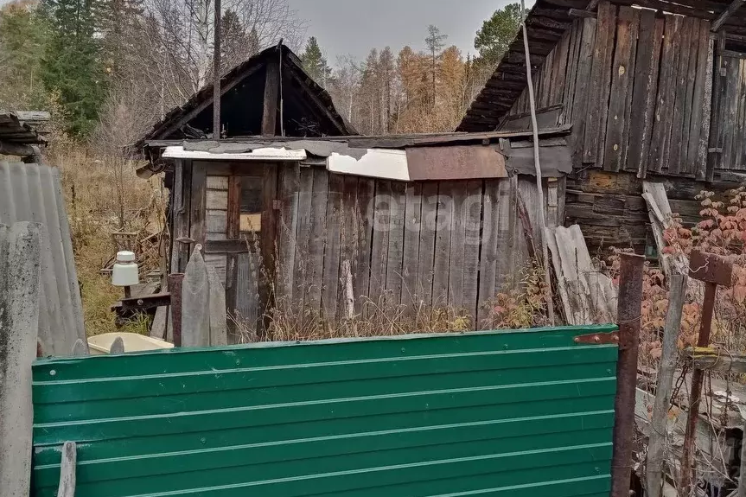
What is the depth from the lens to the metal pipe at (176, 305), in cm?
247.3
